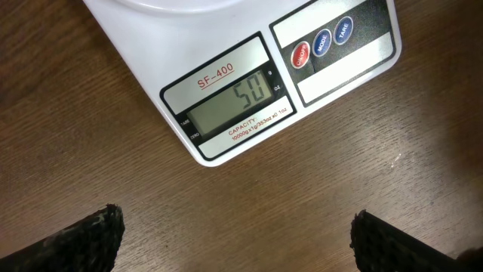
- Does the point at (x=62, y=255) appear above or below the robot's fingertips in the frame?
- Below
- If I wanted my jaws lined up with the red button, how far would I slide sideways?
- Right 0.036 metres
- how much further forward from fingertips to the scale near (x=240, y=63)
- 0.076 metres
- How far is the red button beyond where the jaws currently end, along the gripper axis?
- 0.083 metres
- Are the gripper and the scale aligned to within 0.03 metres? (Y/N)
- N
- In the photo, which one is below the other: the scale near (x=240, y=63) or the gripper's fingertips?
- The gripper's fingertips
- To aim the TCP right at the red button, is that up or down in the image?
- Up
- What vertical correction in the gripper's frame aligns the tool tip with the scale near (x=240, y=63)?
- Up 0.047 metres
